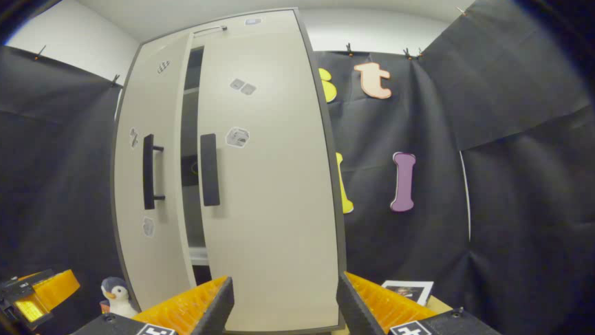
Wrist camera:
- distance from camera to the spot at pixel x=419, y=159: 93 cm
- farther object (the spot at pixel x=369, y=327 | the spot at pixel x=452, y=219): The spot at pixel x=452, y=219
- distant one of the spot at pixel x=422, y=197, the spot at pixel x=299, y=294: The spot at pixel x=422, y=197
